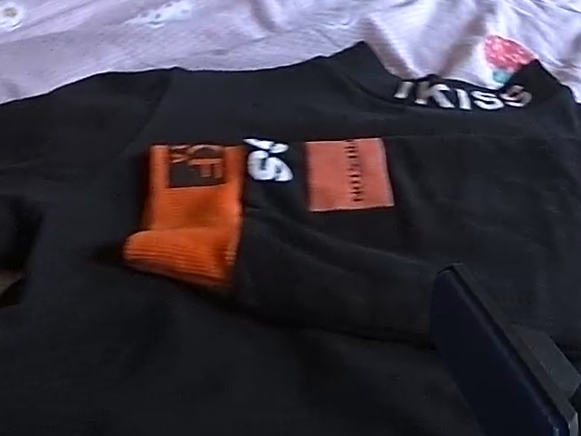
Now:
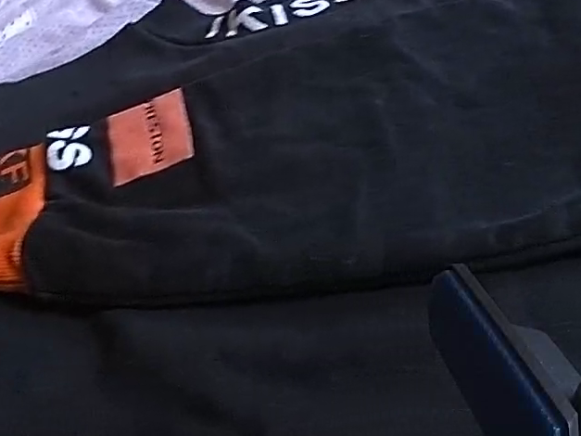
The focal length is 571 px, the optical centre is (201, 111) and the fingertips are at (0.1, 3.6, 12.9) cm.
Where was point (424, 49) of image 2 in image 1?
out of view
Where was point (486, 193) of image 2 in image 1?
out of view
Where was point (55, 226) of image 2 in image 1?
[265, 236]
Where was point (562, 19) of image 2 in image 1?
out of view
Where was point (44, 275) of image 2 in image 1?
[253, 281]
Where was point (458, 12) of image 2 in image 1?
out of view
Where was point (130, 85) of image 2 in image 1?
[319, 117]
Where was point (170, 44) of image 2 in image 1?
[359, 91]
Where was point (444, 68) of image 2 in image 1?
out of view
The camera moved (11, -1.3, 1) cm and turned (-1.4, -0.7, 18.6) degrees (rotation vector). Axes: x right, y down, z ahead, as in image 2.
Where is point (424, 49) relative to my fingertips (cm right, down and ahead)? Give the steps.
In image 1: out of view, so can't triangulate
Depth by eye ≈ 24.9 cm
Right of the camera ≈ 10.3 cm
Down from the camera ≈ -2.9 cm
From the fingertips = (right, down, depth) - fingertips = (10.3, -2.9, 24.9) - (0.1, 3.6, 12.9) = (10.2, -6.5, 12.0) cm
Between the fingers? no
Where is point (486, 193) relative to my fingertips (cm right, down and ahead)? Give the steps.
In image 1: out of view, so can't triangulate
Depth by eye ≈ 18.8 cm
Right of the camera ≈ 10.4 cm
Down from the camera ≈ 3.0 cm
From the fingertips = (right, down, depth) - fingertips = (10.4, 3.0, 18.8) - (0.1, 3.6, 12.9) = (10.3, -0.6, 5.9) cm
Between the fingers? no
